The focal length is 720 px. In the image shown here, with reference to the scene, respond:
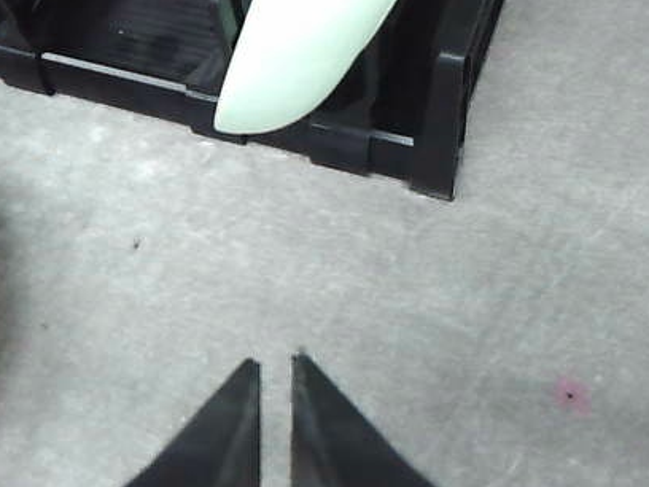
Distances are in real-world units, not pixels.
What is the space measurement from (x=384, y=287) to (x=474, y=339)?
34 millimetres

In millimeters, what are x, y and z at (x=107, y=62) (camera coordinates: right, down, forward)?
(-93, -77, 299)

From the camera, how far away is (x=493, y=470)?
224 millimetres

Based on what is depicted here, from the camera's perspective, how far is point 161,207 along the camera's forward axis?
27.3cm

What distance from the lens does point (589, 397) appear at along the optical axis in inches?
9.07

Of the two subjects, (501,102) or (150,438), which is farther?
(501,102)

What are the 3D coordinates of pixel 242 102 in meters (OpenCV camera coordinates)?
(-0.021, -0.036, 0.183)

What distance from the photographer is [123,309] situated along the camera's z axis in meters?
0.257

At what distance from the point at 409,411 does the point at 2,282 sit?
0.158 metres

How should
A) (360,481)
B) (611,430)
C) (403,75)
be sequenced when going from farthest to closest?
1. (403,75)
2. (611,430)
3. (360,481)

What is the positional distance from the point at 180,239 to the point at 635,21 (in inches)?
7.65

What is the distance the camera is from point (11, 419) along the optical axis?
24.5 centimetres

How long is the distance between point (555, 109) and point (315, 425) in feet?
0.684

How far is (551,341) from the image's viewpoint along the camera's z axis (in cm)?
23.8

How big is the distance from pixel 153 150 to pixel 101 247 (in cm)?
4.5

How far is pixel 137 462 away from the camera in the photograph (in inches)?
9.25

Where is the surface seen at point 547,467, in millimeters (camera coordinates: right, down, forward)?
(66, 66, 223)

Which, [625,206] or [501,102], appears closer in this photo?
[625,206]

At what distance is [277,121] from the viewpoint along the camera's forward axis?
19.9 cm

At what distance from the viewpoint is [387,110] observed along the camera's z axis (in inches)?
9.84

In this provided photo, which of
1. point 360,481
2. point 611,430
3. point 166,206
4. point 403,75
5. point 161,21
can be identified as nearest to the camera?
point 360,481

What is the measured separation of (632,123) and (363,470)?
0.721ft

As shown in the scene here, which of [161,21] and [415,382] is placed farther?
[161,21]
